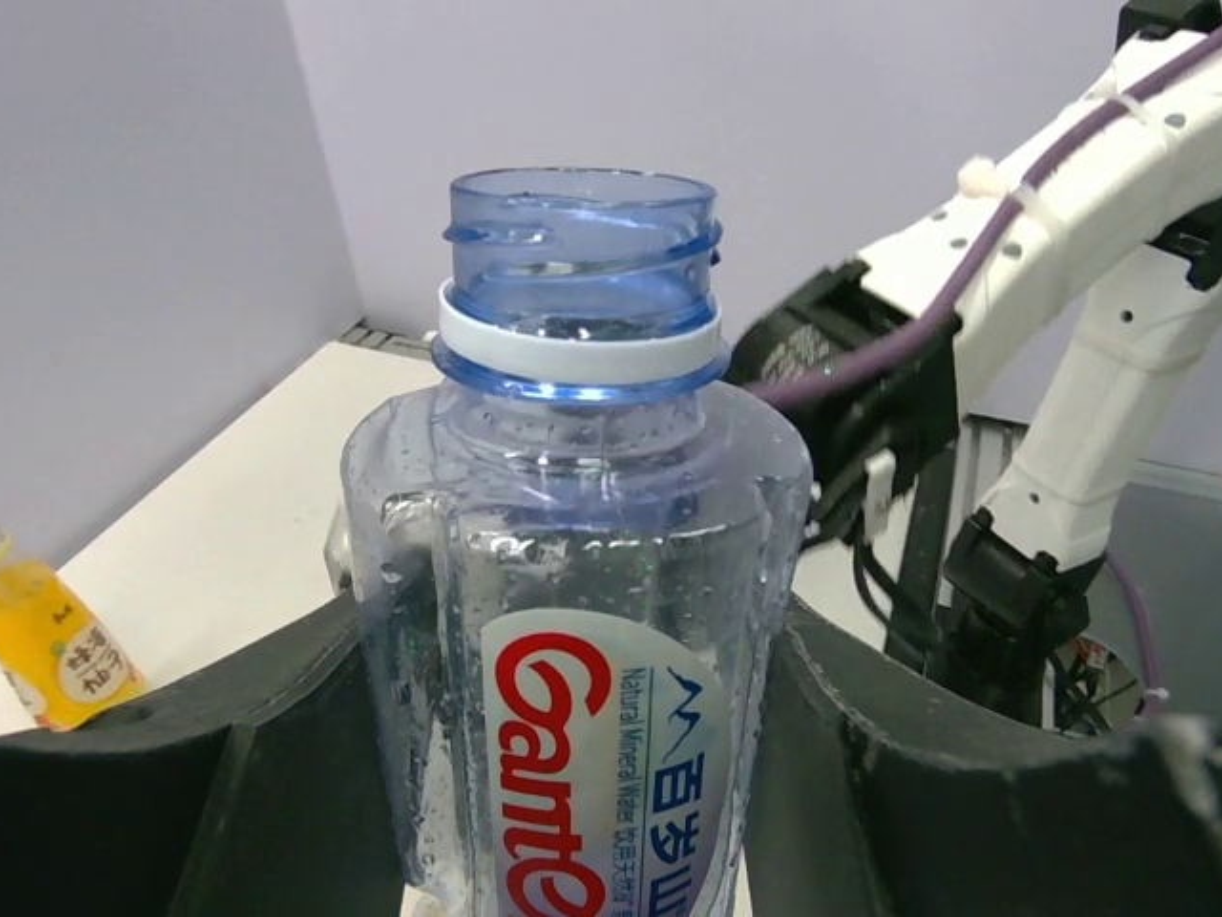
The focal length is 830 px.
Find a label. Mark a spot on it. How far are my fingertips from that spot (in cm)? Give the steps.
Where the fingertips would meet: at (581, 563), depth ≈ 14.9 cm
Label: at (606, 702), depth ≈ 8.1 cm
Ahead = object depth - fingertip depth = 8.1 - 14.9 = -6.8 cm
Right of the fingertips ≈ 0.5 cm
Down from the fingertips ≈ 0.6 cm
Straight-line distance = √(ahead² + right² + down²) = √((-6.8)² + 0.5² + 0.6²) = 6.8 cm
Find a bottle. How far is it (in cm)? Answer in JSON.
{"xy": [60, 658], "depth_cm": 50.0}
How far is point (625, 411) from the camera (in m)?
0.080
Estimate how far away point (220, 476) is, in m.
0.832
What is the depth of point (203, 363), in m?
0.851
